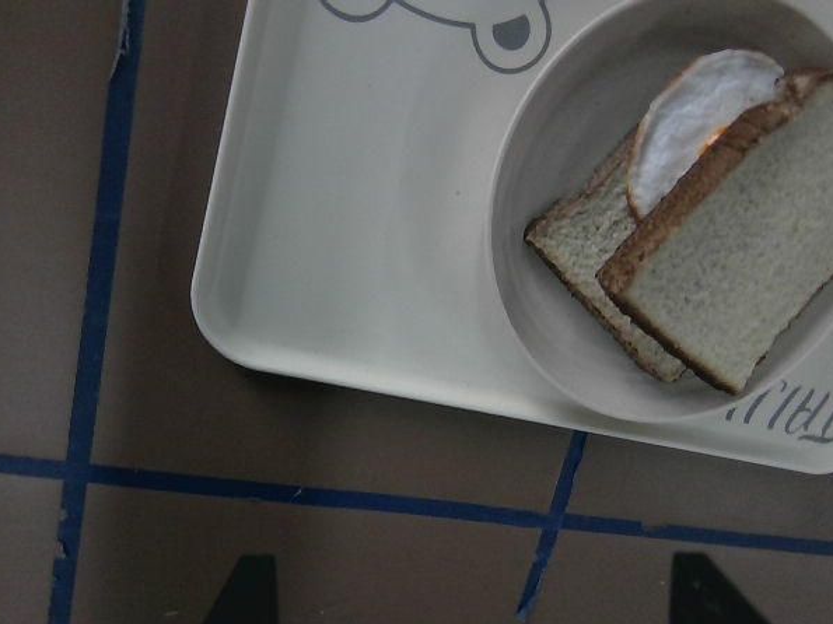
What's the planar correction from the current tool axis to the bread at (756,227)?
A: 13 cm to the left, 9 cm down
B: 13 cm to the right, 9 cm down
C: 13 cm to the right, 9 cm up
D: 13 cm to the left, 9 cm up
C: 13 cm to the right, 9 cm up

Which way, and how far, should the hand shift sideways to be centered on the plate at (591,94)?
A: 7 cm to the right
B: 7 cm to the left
A: 7 cm to the right

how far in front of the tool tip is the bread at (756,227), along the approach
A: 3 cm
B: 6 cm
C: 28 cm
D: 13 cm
D: 13 cm

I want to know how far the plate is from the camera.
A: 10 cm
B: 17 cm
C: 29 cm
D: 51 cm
C: 29 cm

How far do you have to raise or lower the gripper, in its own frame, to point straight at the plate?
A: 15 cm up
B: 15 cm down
A: 15 cm up

